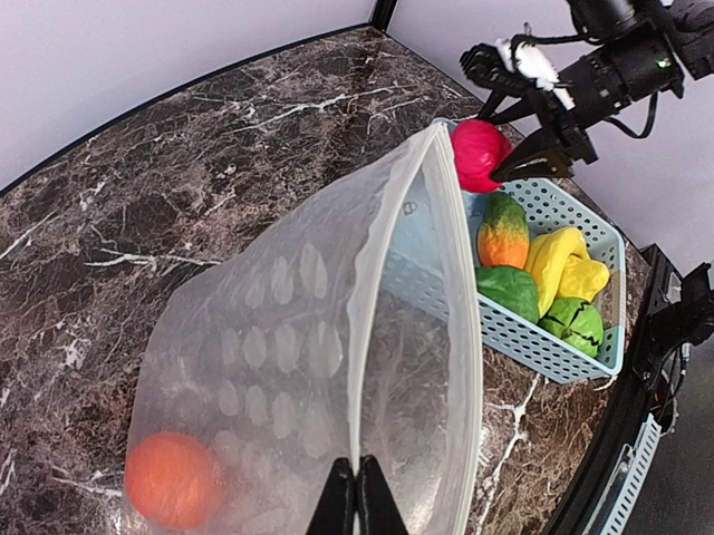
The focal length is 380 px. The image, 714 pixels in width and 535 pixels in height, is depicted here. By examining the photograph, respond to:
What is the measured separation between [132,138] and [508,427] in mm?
549

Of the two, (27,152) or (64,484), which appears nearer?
(64,484)

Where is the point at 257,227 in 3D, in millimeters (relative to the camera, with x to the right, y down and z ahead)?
(-94, -43, 391)

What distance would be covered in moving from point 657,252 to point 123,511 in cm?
87.7

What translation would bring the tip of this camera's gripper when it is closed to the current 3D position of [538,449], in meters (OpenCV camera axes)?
(0.203, 0.141, 0.254)

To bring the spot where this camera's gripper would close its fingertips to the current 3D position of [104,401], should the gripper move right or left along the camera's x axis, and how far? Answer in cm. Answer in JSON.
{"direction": "left", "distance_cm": 21.8}

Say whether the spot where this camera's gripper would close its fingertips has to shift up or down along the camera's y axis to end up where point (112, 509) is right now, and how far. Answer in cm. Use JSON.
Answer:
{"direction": "down", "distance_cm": 15.0}

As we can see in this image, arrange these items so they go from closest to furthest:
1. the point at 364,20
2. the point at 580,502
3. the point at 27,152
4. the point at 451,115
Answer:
the point at 580,502, the point at 27,152, the point at 451,115, the point at 364,20

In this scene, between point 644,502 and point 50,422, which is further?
point 644,502

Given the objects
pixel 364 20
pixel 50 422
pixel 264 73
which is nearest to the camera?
pixel 50 422

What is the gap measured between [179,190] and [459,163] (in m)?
0.30

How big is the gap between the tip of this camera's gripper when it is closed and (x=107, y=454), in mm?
288

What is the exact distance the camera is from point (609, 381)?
406mm

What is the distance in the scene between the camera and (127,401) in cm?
28.4

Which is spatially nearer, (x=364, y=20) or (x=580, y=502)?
(x=580, y=502)

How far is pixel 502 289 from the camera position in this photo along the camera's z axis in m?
0.35

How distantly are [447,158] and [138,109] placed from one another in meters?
0.48

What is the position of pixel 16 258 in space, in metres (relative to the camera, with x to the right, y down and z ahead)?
(-0.360, -0.012, 0.307)

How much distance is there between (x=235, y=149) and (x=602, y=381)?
54.8 cm

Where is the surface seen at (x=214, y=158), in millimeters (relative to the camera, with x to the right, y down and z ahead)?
(-157, -130, 421)

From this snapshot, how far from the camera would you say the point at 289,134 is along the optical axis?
0.46 m

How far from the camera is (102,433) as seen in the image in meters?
0.27

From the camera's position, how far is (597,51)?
0.24 m

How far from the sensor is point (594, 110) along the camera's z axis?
25.6cm

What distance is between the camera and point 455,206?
122 millimetres

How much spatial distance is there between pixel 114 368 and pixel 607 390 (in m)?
0.56

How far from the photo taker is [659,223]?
546 millimetres
